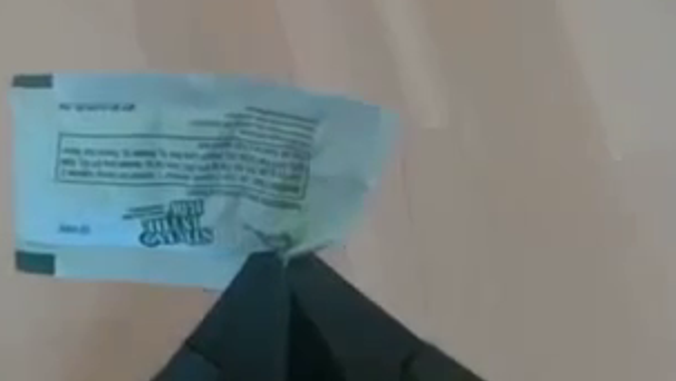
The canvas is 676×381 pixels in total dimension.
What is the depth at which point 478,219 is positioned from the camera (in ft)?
0.813

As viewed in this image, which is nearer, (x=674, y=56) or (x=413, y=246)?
(x=413, y=246)

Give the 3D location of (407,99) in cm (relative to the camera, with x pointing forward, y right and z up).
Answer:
(25.2, 2.2, 3.1)

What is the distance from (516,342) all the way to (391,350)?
0.576 feet

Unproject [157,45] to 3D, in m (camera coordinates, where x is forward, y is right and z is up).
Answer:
(0.236, -0.062, 0.049)

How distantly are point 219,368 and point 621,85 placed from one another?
9.26 inches

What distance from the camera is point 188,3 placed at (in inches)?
9.50

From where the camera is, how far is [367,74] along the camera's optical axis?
0.250 metres

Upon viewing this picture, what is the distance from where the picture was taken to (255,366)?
0.070 meters

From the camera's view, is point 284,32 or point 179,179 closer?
point 179,179

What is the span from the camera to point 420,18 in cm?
25.9

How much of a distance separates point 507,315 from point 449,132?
62 millimetres

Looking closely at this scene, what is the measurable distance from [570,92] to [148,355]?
169 millimetres

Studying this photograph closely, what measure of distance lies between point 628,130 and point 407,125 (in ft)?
0.254

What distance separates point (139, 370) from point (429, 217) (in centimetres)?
10.6

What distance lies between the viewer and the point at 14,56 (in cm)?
22.4

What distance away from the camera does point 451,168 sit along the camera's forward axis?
25.0 centimetres

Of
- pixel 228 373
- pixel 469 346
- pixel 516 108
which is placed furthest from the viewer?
pixel 516 108

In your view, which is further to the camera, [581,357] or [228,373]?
[581,357]

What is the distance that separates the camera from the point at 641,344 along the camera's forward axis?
0.824ft

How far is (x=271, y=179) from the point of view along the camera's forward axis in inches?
4.34

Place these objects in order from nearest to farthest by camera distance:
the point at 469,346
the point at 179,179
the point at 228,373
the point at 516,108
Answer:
the point at 228,373
the point at 179,179
the point at 469,346
the point at 516,108

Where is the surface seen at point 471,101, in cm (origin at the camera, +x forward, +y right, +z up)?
(25.7, 4.4, 3.1)
